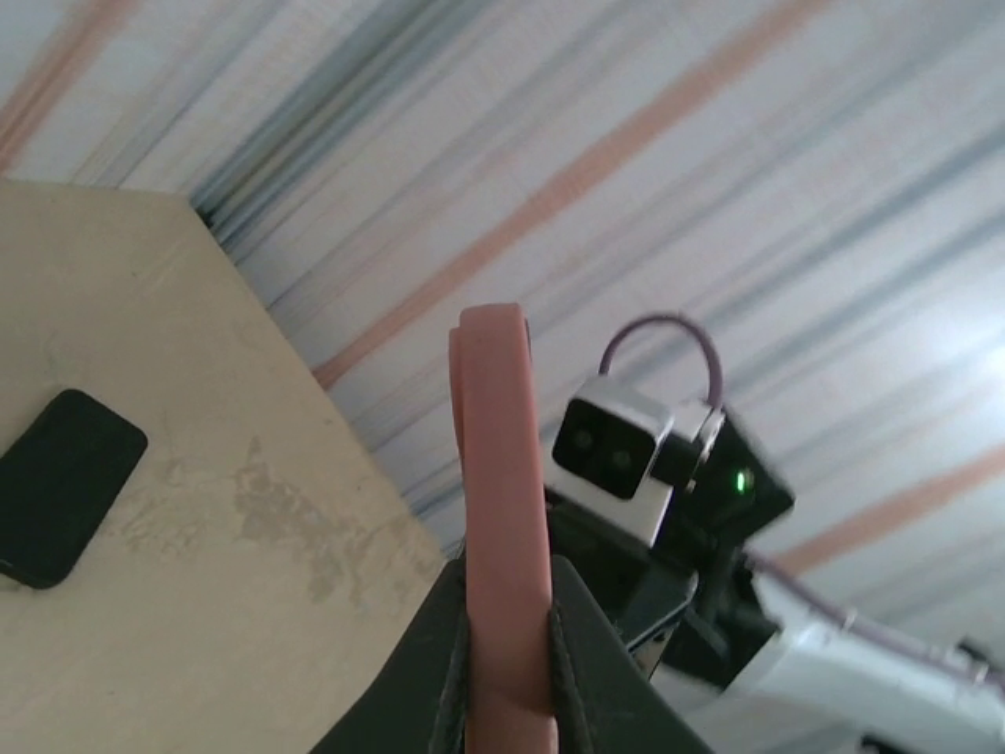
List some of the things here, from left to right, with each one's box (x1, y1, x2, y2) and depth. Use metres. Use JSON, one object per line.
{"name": "black rectangular object", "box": [0, 390, 148, 589], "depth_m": 0.422}
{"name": "black rectangular object", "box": [553, 399, 656, 501], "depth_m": 0.261}

